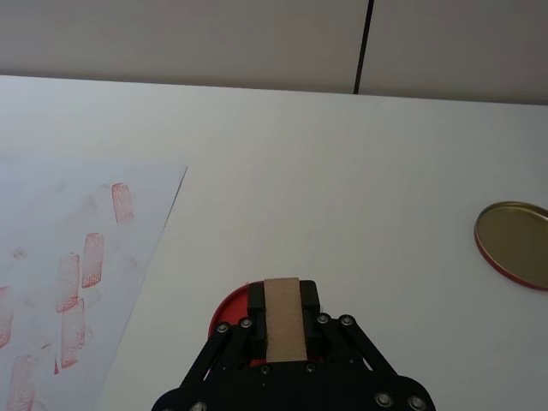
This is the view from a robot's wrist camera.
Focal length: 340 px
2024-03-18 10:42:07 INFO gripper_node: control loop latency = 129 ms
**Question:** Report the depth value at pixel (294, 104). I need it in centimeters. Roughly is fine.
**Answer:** Somewhere near 32 centimetres.

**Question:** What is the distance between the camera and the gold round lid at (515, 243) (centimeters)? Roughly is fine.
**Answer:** Maybe 22 centimetres.

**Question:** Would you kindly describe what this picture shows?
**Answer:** A black robotic gripper holds a tan block over a red round object on a white table, with a sheet of paper bearing red marks on the left and a round gold lid on the right.

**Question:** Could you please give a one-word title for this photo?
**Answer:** Stamping

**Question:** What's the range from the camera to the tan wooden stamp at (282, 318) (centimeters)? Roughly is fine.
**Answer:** Maybe 15 centimetres.

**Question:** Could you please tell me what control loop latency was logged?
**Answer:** The logged control loop latency was 129 ms.

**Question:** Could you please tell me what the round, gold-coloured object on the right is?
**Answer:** A metal lid

